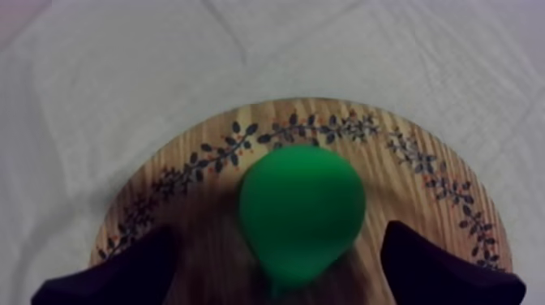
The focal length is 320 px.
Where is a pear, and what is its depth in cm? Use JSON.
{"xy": [300, 212], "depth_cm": 17.1}
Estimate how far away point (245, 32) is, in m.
0.250
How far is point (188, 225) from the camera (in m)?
0.210
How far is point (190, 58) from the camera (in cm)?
24.9
